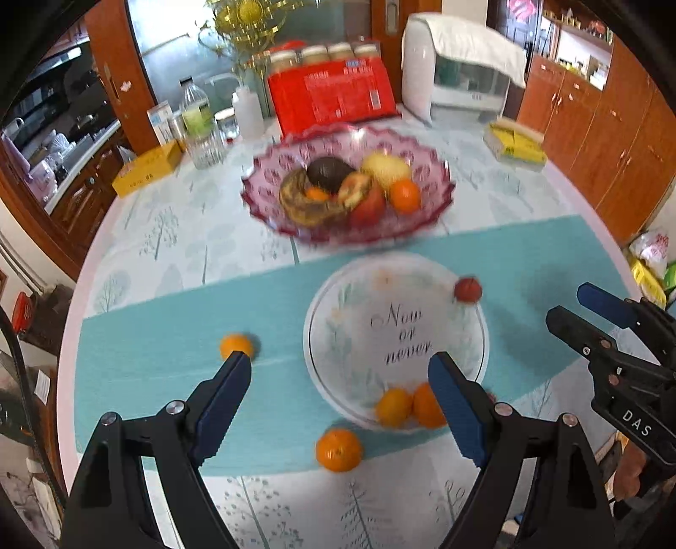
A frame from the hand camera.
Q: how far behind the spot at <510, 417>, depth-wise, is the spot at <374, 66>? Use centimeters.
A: 35.7
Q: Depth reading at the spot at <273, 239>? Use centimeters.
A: 34.0
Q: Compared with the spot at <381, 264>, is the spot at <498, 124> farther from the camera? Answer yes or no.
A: yes
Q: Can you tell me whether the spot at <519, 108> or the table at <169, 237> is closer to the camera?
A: table at <169, 237>
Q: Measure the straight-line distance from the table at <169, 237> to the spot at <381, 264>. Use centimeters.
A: 34.0
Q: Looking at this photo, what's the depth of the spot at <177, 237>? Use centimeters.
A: 35.8
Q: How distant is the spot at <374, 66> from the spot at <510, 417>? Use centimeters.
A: 64.1
